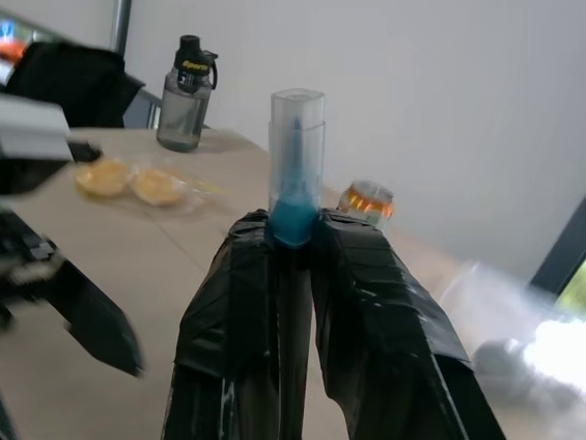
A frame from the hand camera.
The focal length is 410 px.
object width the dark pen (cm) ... 1
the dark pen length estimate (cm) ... 3
